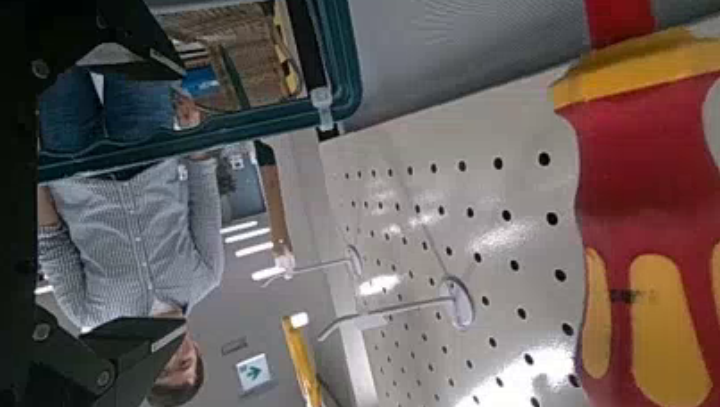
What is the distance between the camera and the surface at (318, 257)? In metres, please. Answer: 2.306 metres
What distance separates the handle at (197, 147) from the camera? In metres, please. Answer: 0.153 metres
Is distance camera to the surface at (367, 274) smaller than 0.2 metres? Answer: No
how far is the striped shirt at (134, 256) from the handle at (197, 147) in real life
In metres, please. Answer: 1.523 metres
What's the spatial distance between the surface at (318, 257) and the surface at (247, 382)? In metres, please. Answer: 1.453 metres
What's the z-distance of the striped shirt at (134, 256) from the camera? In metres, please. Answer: 1.446 metres
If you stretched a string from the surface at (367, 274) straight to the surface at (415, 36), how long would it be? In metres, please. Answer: 0.235 metres
